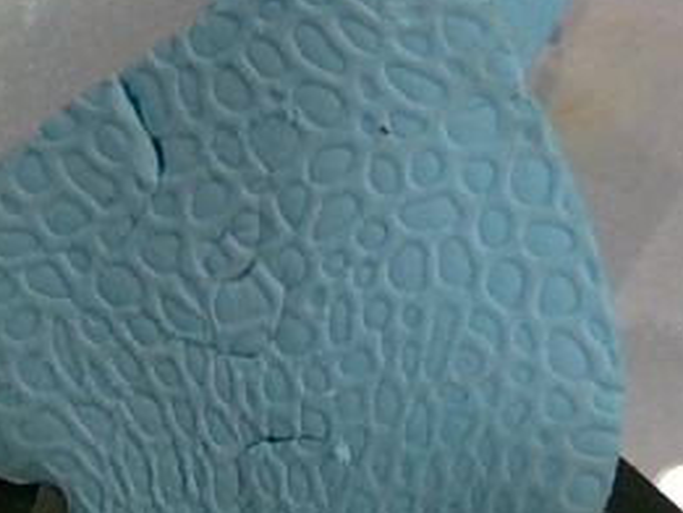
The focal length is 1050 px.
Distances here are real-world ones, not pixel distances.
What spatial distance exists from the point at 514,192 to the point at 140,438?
35 millimetres

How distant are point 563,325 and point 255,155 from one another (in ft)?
0.089

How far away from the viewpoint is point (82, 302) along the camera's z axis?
0.265 ft

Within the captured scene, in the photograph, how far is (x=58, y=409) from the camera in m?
0.082

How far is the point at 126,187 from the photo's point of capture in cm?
8.0

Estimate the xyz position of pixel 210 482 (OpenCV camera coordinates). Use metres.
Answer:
(-0.011, 0.018, 0.084)

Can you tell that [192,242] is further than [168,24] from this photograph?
No

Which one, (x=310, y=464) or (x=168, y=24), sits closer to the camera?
(x=310, y=464)

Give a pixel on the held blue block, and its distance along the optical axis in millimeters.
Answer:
[278, 380], 83 millimeters

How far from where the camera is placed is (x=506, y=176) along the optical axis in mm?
82

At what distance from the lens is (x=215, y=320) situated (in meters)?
0.082

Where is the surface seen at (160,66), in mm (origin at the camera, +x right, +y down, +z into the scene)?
(-14, -15, 80)

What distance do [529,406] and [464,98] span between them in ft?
0.080

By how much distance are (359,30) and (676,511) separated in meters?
0.045

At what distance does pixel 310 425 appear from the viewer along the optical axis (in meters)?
0.084

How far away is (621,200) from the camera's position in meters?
0.255

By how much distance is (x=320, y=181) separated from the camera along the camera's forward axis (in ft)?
0.264
